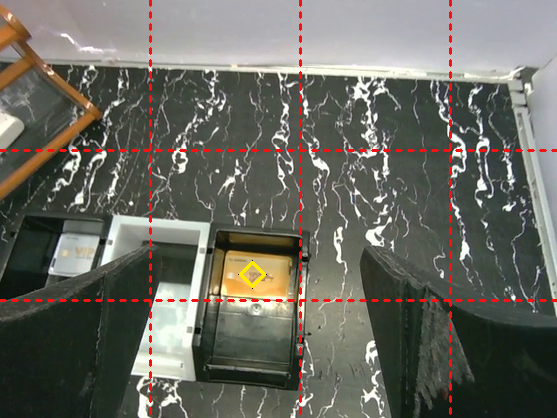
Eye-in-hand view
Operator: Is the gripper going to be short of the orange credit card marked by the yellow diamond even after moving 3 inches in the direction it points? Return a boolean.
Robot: True
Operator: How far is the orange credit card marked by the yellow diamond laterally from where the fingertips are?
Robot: Left: 1.0 inches
